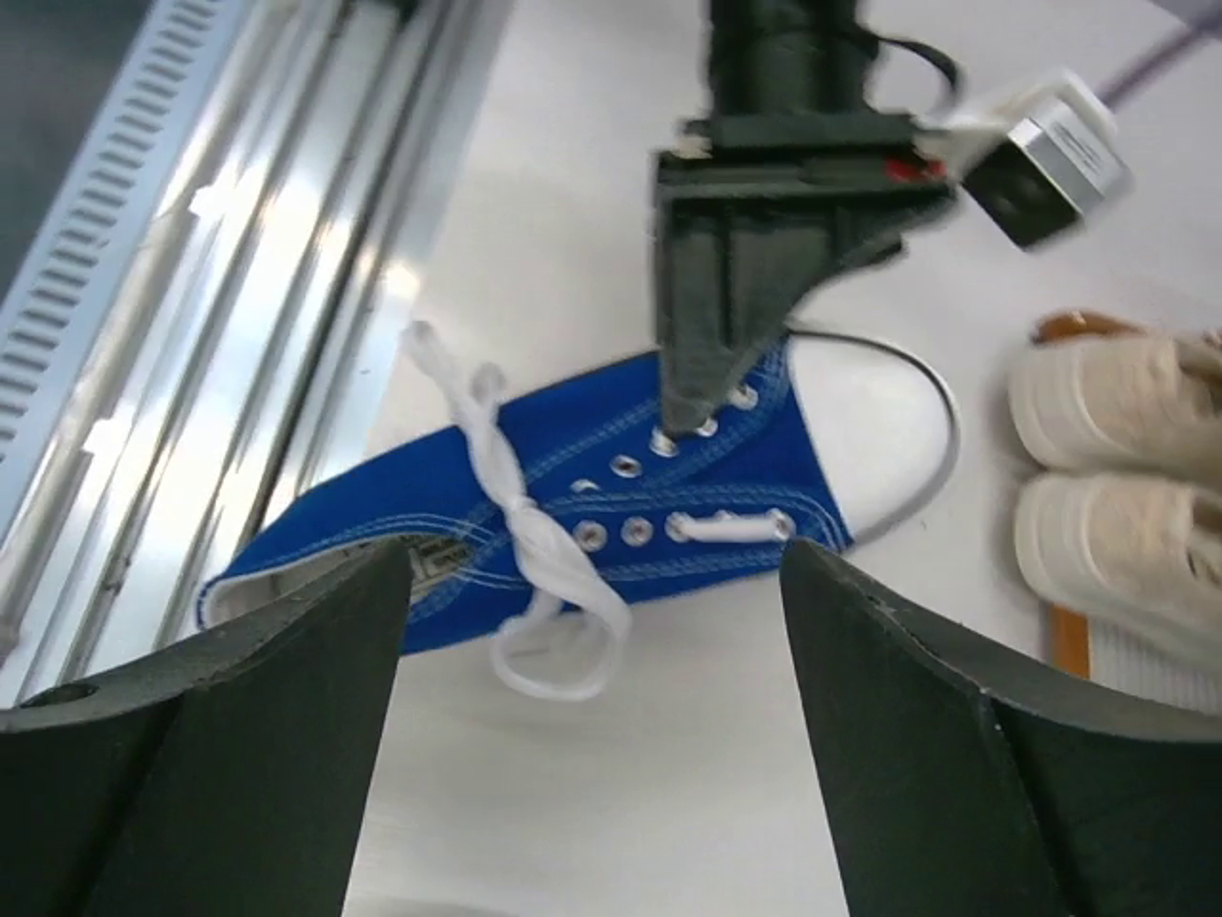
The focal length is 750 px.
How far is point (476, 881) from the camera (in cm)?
34.6
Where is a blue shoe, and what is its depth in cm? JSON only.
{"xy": [829, 444], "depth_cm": 25.7}
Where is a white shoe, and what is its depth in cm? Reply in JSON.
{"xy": [1131, 402], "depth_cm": 41.9}
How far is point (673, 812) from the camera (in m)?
0.382
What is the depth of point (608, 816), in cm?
37.2
